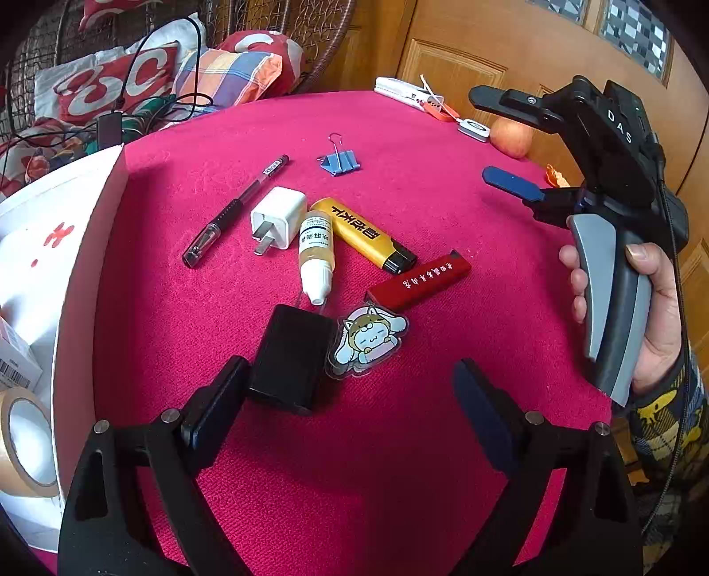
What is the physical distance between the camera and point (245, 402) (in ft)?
0.352

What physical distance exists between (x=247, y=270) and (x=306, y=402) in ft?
0.286

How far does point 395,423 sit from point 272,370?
60mm

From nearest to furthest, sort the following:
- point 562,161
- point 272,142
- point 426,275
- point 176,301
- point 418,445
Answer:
1. point 418,445
2. point 176,301
3. point 426,275
4. point 272,142
5. point 562,161

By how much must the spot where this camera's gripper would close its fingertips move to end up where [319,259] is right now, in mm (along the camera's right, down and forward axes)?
(-16, -51, 13)

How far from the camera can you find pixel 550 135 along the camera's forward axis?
0.365m

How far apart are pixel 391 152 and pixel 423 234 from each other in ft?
0.473

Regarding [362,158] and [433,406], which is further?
[362,158]

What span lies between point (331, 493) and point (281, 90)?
513 millimetres

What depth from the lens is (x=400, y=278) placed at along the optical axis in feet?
0.497

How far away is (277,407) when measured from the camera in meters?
0.106

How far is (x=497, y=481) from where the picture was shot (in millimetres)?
99

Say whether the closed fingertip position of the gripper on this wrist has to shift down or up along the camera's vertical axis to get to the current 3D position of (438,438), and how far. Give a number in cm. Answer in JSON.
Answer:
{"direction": "down", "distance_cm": 3.6}

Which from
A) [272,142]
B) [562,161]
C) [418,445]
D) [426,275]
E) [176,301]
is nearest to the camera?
[418,445]

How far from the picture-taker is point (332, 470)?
0.097m

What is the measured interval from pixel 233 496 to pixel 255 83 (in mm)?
503

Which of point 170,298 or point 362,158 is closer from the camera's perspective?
point 170,298

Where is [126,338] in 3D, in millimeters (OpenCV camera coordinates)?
(-120, 26, 108)

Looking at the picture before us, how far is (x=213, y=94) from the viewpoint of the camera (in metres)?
0.350

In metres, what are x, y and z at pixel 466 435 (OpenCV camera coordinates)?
(0.058, 0.073, 0.114)

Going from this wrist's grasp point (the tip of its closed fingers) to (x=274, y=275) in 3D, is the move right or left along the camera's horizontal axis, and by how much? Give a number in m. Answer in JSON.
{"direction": "left", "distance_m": 0.044}

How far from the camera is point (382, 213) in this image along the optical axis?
0.675 feet

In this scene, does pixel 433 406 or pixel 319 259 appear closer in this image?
pixel 433 406

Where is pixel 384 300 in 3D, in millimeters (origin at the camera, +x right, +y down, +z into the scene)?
(17, 6, 140)

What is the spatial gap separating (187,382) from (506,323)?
0.623 feet

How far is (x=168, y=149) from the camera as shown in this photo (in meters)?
0.229

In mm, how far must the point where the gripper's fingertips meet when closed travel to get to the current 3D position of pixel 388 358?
19
